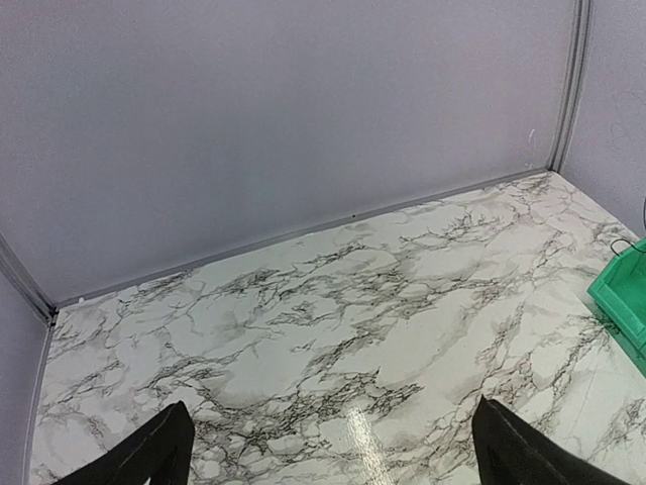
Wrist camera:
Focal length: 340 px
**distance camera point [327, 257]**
0.536 metres

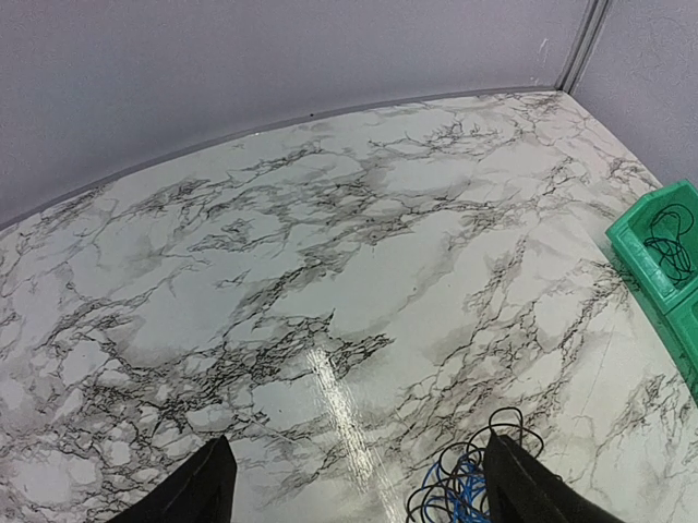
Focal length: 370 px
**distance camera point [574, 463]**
0.248 metres

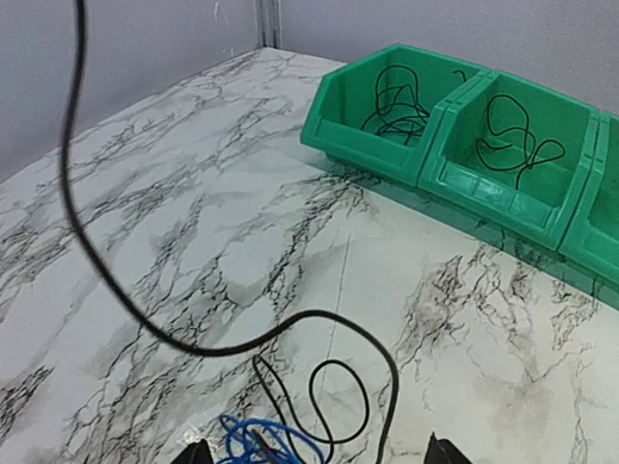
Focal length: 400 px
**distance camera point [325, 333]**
0.247 metres

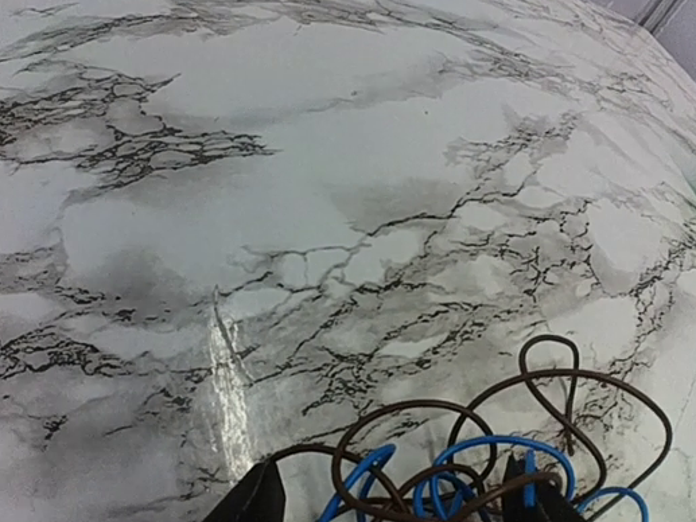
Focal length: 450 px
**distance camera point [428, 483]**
0.106 metres

